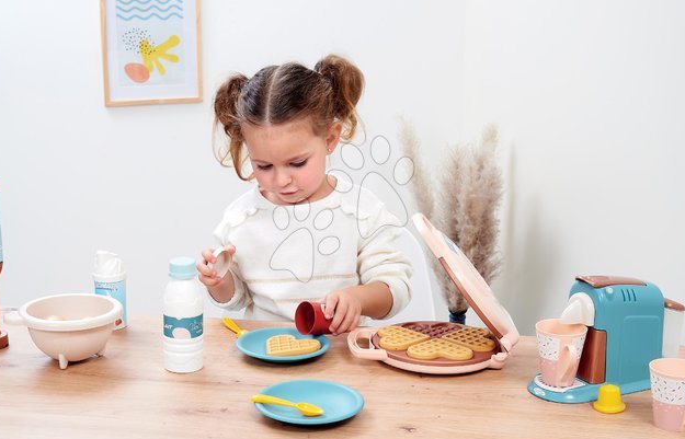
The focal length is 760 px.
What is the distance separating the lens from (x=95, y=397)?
112 cm

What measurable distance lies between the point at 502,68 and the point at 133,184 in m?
1.48

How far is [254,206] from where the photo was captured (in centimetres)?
170

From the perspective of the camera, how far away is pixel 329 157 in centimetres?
159

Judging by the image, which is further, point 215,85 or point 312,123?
point 215,85

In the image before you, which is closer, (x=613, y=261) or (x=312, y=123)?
(x=312, y=123)

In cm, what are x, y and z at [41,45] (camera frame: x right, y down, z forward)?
(-116, -67, 293)

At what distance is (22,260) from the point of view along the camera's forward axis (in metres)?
3.06

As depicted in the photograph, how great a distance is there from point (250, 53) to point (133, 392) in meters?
1.94

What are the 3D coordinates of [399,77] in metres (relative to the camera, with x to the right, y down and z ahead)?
(0.21, -0.53, 2.83)

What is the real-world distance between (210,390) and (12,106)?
7.38 ft

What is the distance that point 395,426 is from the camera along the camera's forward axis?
1.02m

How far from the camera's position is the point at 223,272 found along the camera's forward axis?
59.5 inches

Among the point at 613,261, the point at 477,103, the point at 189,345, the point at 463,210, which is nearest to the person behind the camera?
the point at 189,345

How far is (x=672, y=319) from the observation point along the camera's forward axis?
1.16 meters

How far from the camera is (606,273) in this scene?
69.2 inches

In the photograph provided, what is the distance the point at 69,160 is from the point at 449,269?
221cm

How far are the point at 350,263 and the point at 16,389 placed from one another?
0.75m

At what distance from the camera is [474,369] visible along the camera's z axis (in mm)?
1202

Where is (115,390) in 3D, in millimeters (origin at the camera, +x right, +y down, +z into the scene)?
(-344, 259, 1148)

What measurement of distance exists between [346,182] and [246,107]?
339 millimetres

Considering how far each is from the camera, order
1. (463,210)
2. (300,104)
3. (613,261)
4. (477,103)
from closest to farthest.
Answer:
(300,104), (613,261), (463,210), (477,103)

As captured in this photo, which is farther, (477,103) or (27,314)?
(477,103)
